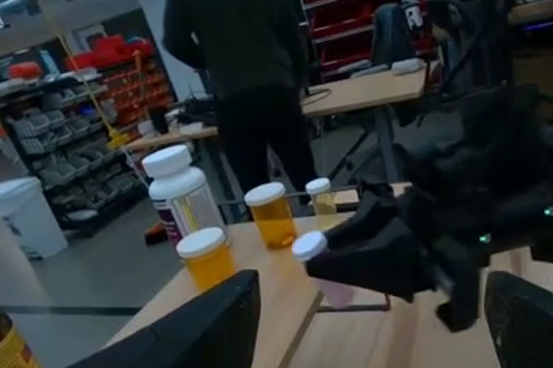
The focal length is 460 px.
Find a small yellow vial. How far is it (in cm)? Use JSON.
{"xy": [203, 251], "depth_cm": 41.8}
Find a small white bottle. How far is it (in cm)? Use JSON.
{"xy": [182, 198], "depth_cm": 50.3}
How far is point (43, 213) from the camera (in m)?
3.448
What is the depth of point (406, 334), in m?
0.561
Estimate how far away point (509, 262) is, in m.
0.642
